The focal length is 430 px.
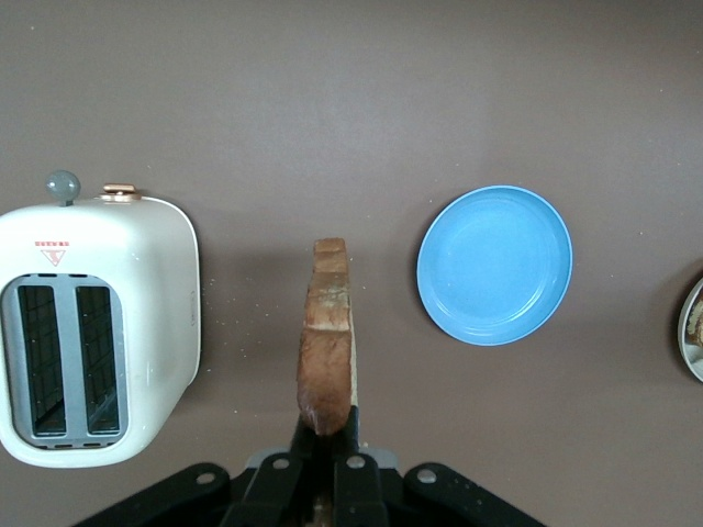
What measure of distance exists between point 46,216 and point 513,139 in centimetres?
48.2

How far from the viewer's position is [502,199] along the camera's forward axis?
0.511 metres

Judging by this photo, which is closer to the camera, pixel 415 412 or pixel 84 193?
pixel 84 193

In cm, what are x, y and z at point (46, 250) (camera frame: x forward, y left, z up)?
(32.0, 23.4, 1.3)

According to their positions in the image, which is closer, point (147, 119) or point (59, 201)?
point (59, 201)

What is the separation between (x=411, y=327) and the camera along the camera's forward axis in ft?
1.781

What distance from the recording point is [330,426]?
13.0cm

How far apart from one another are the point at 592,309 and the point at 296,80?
47.7 centimetres

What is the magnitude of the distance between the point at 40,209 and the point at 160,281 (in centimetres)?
10.3

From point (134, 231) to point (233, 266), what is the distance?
0.165 metres

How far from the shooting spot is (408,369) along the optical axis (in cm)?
55.4

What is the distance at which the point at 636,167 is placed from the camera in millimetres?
539

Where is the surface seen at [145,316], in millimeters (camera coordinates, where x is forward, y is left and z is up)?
(346, 172, -40)

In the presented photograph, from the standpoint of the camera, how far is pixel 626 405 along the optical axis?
1.986 ft

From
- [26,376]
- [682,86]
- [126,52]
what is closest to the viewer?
[26,376]

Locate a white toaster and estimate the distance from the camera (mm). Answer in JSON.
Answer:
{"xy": [95, 328], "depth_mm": 356}

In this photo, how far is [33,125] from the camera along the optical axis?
17.64 inches

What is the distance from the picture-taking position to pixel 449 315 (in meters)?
0.535

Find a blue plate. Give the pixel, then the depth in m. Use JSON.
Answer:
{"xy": [495, 266], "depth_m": 0.534}
